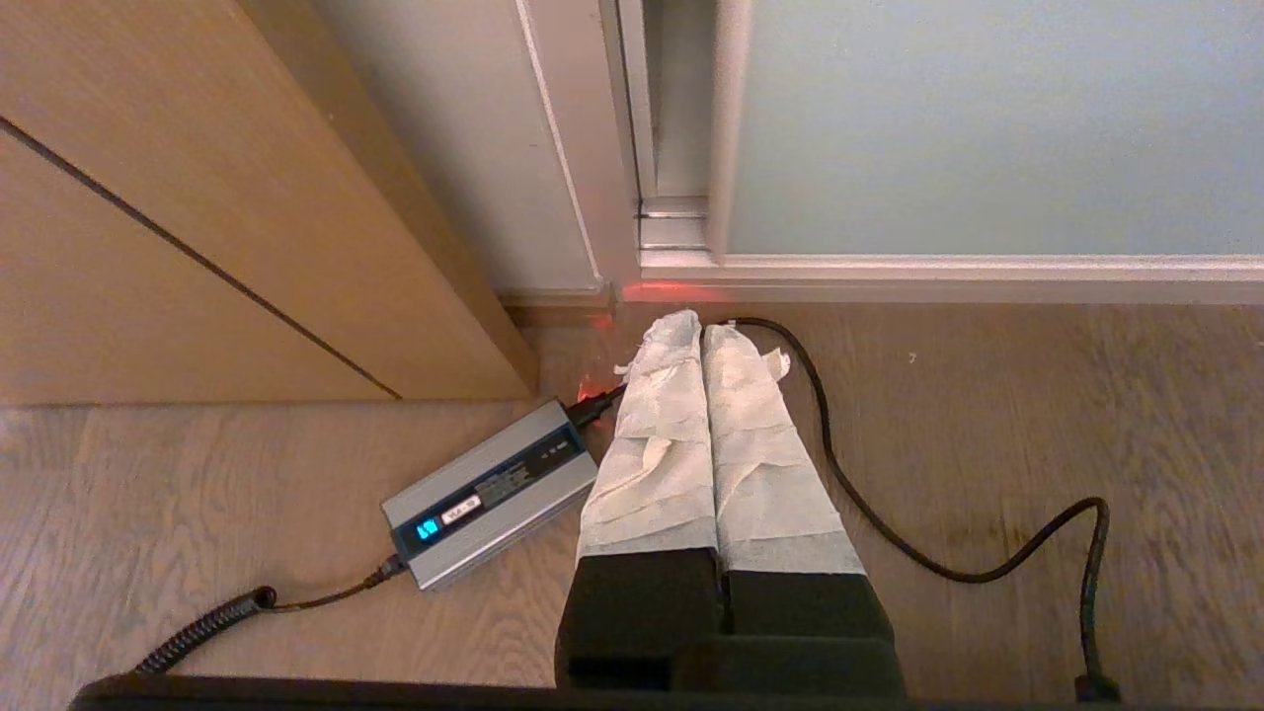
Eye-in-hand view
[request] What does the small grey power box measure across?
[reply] 10.6 centimeters
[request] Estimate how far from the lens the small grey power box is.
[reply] 67.8 centimeters
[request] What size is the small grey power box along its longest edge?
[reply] 22.1 centimeters
